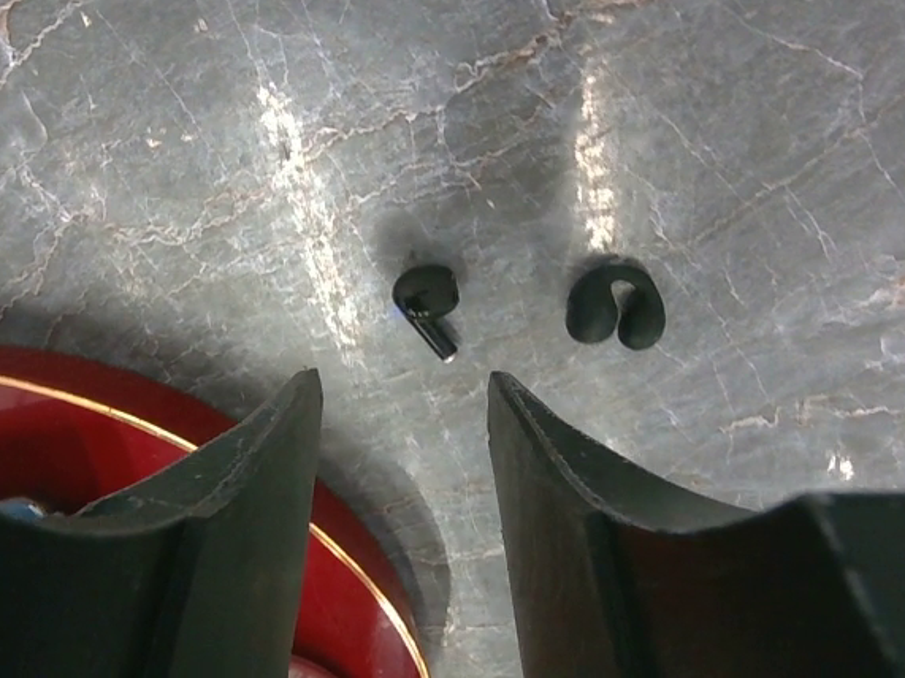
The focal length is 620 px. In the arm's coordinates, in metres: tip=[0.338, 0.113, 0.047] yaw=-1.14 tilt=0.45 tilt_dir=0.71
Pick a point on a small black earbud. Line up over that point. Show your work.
Small black earbud: at (427, 289)
Where the gripper would land: (419, 327)
Gap right in the picture ≈ 0.002 m
Gap up in the picture ≈ 0.014 m
Picture right, in the arm's axes = (cos(yaw), sin(yaw)) = (cos(-1.14), sin(-1.14)) = (0.418, -0.909)
Picture up, in the arm's axes = (-sin(yaw), cos(yaw)) = (0.909, 0.418)
Move = gap right × picture right + gap up × picture up = 0.002 × (0.418, -0.909) + 0.014 × (0.909, 0.418) = (0.014, 0.004) m
Target = tip + move = (0.338, 0.113) + (0.014, 0.004) = (0.352, 0.117) m
Distance to move = √(0.014² + 0.004²) = 0.015 m
Already lined up (within 0.02 m)? 0.015 < 0.02, so yes
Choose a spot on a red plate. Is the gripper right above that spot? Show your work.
Red plate: at (51, 428)
Where the gripper would land: (419, 327)
Gap right in the picture ≈ -0.131 m
Gap up in the picture ≈ -0.051 m
Picture right, in the arm's axes = (cos(yaw), sin(yaw)) = (cos(-1.14), sin(-1.14)) = (0.418, -0.909)
Picture up, in the arm's axes = (-sin(yaw), cos(yaw)) = (0.909, 0.418)
Move = gap right × picture right + gap up × picture up = -0.131 × (0.418, -0.909) + (-0.051) × (0.909, 0.418) = (-0.101, 0.098) m
Target = tip + move = (0.338, 0.113) + (-0.101, 0.098) = (0.237, 0.211) m
Distance to move = √((-0.101)² + 0.098²) = 0.141 m
Lined up (within 0.02 m)? 0.141 ≥ 0.02, so no
